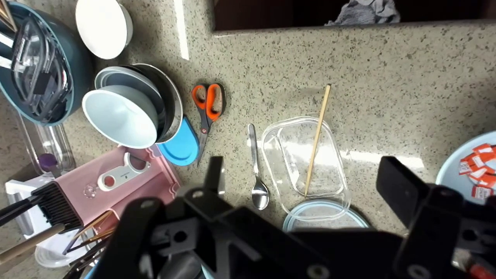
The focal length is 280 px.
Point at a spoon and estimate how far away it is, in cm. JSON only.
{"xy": [259, 191], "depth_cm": 60.2}
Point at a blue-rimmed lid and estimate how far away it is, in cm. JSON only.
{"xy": [179, 149], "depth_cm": 65.6}
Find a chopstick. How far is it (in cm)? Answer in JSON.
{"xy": [328, 87], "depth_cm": 40.2}
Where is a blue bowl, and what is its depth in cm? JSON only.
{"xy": [74, 51], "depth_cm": 58.4}
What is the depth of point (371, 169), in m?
0.511
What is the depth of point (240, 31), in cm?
52.1
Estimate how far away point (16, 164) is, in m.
0.795
